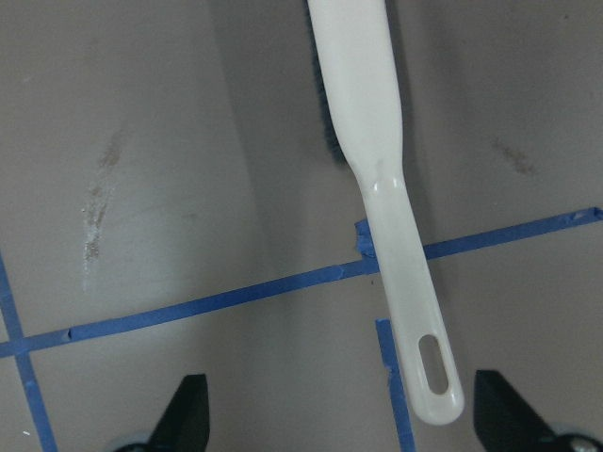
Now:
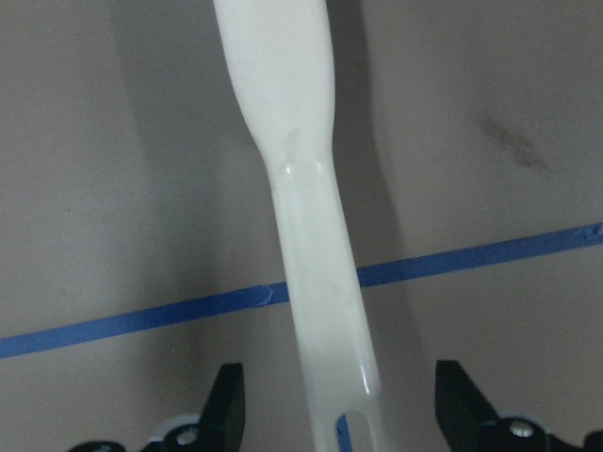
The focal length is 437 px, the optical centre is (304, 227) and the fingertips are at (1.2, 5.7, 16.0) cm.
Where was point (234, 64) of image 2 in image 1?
[337, 114]
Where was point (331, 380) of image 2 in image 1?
[413, 318]
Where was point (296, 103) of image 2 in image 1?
[380, 141]
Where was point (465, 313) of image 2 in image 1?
[485, 280]
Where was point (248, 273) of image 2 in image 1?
[325, 257]
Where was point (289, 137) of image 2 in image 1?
[377, 164]
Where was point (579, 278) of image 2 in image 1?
[562, 251]
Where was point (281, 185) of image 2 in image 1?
[371, 196]
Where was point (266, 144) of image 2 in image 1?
[360, 169]
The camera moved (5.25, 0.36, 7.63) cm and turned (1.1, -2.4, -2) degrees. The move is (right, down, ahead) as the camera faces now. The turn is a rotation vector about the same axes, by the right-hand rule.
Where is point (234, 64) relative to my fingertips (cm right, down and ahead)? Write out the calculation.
Same point in image 1: (337, 114)
Lens distortion: small
With the camera's turn undone = (337, 114) rotated by (-1.1, 2.4, 2) degrees = (359, 124)
Parallax in x = 359 - 234 = 125 px
Pixels from centre = 359 - 304 = 55 px
Depth = (focal length * move right - pixels from centre * move ahead) / parallax = (437 * 5.25 - 55 * 7.63) / 125 = (2294.25 - 419.65) / 125 = 1874.6 / 125 = 15.0 cm
Right of the camera = (x - centre x) * depth / focal length = (234 - 304) * 15.0 / 437 = -2.4 cm
Down from the camera = (y - centre y) * depth / focal length = (64 - 227) * 15.0 / 437 = -5.6 cm
From the fingertips = (right, down, depth) - fingertips = (-2.4, -5.6, 15.0) - (1.2, 5.7, 16.0) = (-3.6, -11.3, -1.0) cm
Between the fingers? no
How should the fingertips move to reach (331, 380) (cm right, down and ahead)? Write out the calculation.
Same point in image 1: (413, 318)
Lens distortion: small
With the camera's turn undone = (413, 318) rotated by (-1.1, 2.4, 2) degrees = (430, 332)
Parallax in x = 430 - 331 = 99 px
Pixels from centre = 430 - 304 = 126 px
Depth = (focal length * move right - pixels from centre * move ahead) / parallax = (437 * 5.25 - 126 * 7.63) / 99 = (2294.25 - 961.38) / 99 = 1332.87 / 99 = 13.5 cm
Right of the camera = (x - centre x) * depth / focal length = (331 - 304) * 13.5 / 437 = 0.8 cm
Down from the camera = (y - centre y) * depth / focal length = (380 - 227) * 13.5 / 437 = 4.7 cm
From the fingertips = (right, down, depth) - fingertips = (0.8, 4.7, 13.5) - (1.2, 5.7, 16.0) = (-0.4, -1.0, -2.5) cm
Between the fingers? maybe
